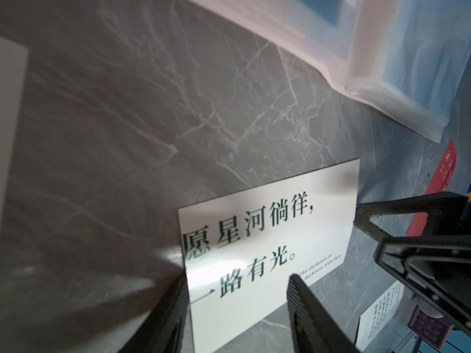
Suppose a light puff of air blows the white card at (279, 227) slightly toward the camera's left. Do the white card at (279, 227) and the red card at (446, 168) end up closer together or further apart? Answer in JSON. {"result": "further apart"}
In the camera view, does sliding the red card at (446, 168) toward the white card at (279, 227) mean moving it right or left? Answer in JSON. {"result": "left"}
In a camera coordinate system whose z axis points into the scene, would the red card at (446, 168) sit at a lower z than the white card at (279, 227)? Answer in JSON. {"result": "no"}
